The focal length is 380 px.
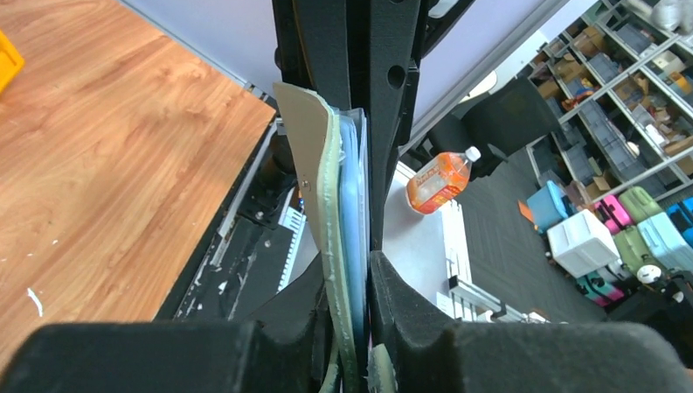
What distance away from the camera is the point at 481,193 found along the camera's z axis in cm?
337.8

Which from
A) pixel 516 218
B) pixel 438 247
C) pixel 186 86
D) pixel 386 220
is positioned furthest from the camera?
pixel 516 218

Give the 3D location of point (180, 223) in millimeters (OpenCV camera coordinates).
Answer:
(-237, 39, 544)

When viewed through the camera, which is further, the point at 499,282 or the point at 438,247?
the point at 499,282

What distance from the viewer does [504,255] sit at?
2.97 meters

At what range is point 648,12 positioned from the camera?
13.931 ft

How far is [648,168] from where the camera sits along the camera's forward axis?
3681 mm

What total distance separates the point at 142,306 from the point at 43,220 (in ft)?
0.49

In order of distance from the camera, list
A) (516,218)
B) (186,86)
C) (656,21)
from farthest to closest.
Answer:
1. (656,21)
2. (516,218)
3. (186,86)

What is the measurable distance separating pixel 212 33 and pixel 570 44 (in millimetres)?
5589

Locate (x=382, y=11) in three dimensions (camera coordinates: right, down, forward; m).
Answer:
(0.014, -0.072, 0.148)

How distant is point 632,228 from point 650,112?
4.778ft

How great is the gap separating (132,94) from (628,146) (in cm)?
464.0

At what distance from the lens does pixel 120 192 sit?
1.691 ft

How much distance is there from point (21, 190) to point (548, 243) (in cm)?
403.0

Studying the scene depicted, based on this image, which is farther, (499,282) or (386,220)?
(499,282)

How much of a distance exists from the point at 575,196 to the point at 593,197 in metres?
0.22

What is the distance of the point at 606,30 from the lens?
4576 millimetres

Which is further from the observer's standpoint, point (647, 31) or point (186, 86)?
point (647, 31)

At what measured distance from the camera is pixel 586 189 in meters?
4.03

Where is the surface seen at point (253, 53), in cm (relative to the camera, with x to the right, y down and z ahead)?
(-20.9, -32.1, 85.8)

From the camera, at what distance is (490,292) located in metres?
2.52

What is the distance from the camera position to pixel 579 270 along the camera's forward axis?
10.834 feet
